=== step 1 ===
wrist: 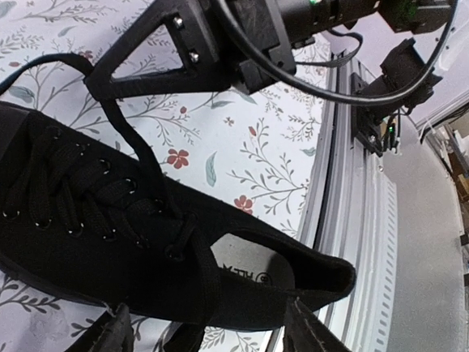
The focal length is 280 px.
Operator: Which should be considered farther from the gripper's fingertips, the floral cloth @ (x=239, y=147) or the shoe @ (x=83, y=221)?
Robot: floral cloth
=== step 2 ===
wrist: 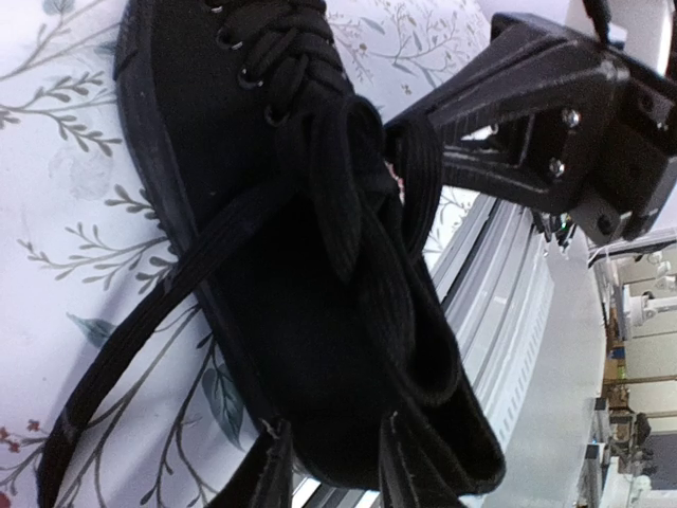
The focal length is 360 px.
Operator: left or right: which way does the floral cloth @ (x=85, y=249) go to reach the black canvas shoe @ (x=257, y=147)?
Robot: right
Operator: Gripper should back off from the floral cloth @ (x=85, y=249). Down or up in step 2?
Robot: down
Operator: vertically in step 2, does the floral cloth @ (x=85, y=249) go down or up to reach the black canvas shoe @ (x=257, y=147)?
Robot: up
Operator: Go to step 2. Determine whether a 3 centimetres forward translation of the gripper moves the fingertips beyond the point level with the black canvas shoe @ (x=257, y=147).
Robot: nope
